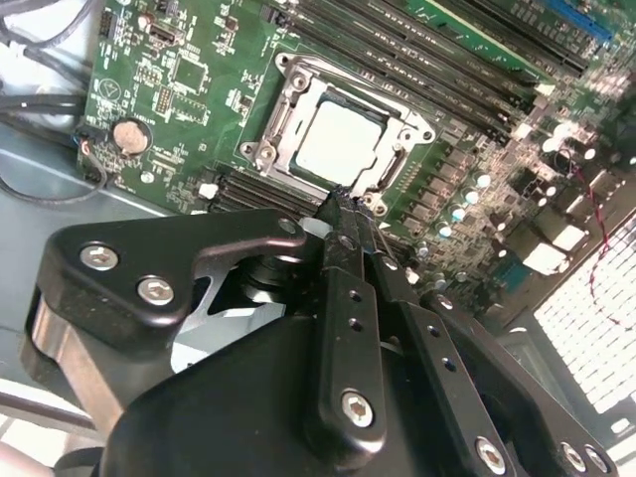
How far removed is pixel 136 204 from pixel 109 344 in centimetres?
20.9

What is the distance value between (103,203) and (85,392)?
0.205m

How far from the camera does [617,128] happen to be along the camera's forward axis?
231 millimetres

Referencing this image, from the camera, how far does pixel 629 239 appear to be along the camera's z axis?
21.7 centimetres

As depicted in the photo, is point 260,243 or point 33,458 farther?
point 33,458

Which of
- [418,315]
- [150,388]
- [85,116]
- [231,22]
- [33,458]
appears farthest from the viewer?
[33,458]

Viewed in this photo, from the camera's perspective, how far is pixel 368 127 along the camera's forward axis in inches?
8.90

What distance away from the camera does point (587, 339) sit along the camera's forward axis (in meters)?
0.216

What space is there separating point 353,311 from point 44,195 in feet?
0.721

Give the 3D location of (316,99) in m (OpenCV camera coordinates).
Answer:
(0.000, -0.076, 0.219)

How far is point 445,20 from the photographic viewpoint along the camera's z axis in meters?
0.181

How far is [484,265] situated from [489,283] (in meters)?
0.017

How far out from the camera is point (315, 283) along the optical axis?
104 millimetres

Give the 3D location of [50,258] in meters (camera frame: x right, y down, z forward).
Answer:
(-0.047, 0.004, 0.068)

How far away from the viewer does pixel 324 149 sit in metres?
0.233

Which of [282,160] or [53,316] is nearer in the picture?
[53,316]

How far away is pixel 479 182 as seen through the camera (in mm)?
243

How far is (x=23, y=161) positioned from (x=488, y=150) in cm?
28.5

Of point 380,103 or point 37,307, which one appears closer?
point 37,307

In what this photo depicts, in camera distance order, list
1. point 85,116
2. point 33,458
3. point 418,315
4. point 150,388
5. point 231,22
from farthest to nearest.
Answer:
point 33,458, point 85,116, point 231,22, point 418,315, point 150,388

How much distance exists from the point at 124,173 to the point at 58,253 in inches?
8.07

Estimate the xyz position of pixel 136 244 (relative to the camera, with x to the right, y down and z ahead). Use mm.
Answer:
(-36, 2, 79)

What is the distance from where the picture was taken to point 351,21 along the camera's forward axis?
20.3cm
